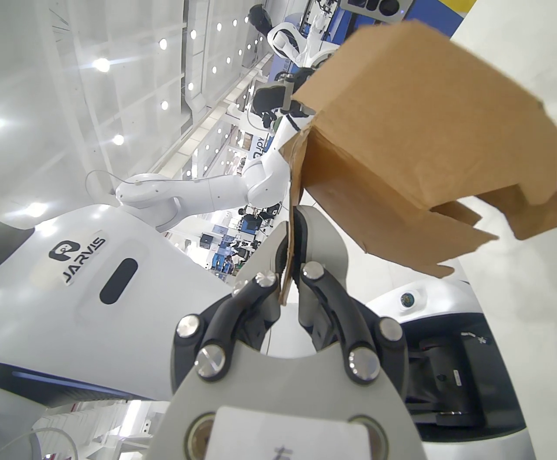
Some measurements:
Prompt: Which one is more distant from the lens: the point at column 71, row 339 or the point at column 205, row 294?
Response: The point at column 205, row 294

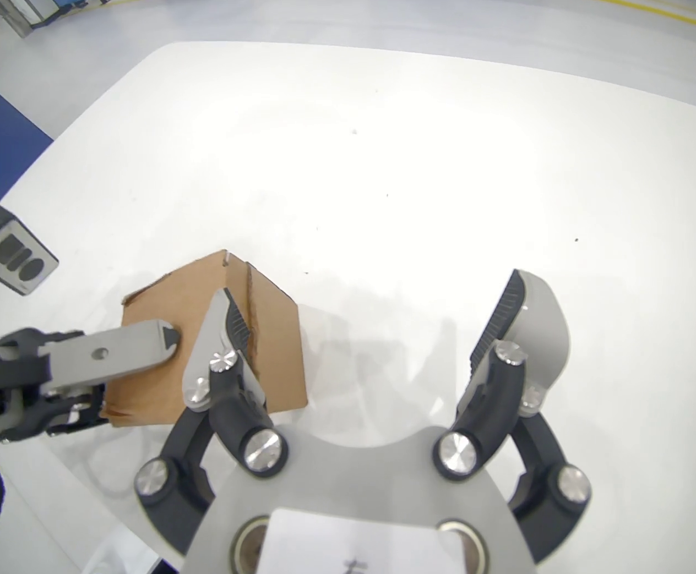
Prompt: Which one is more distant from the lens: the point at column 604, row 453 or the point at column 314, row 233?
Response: The point at column 314, row 233

